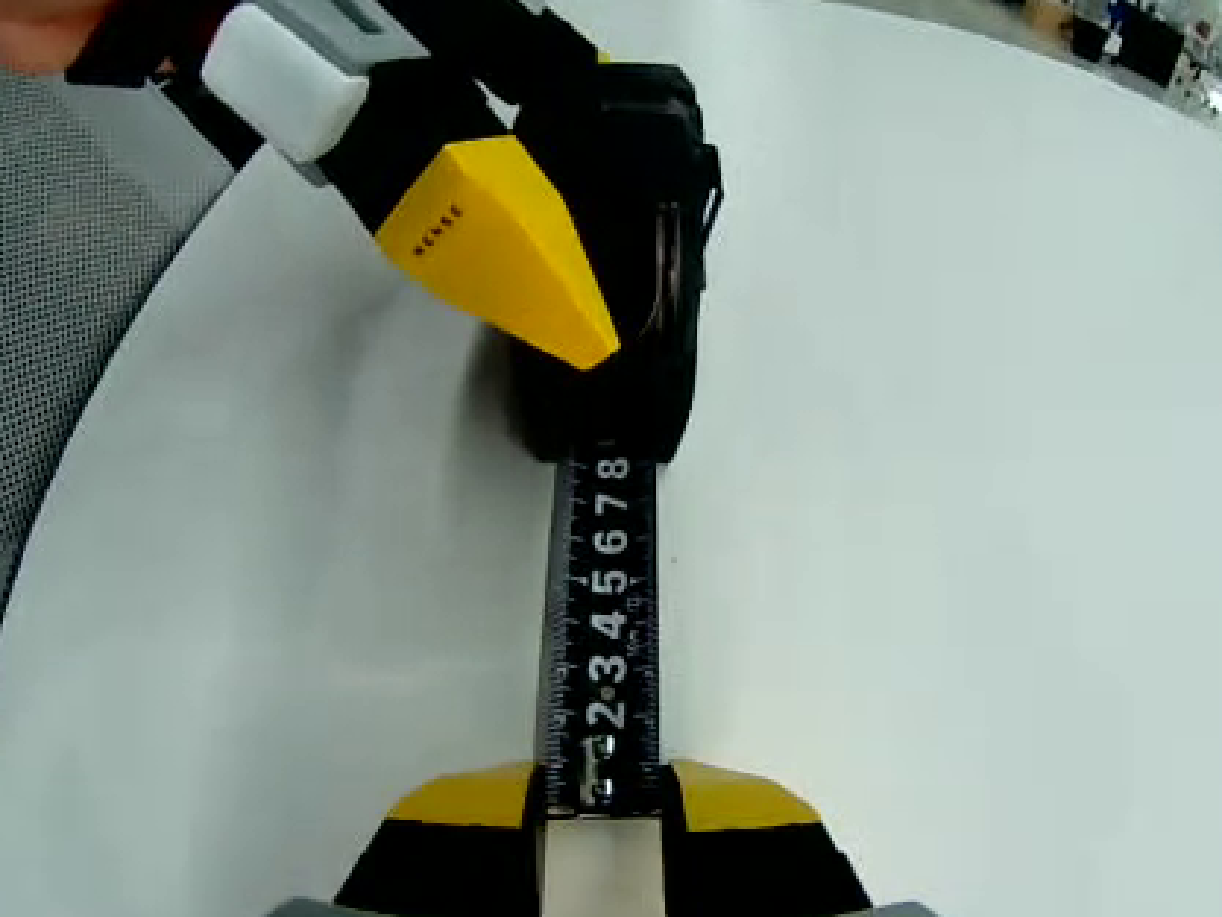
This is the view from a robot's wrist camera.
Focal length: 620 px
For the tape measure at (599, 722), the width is 2.3 centimeters.
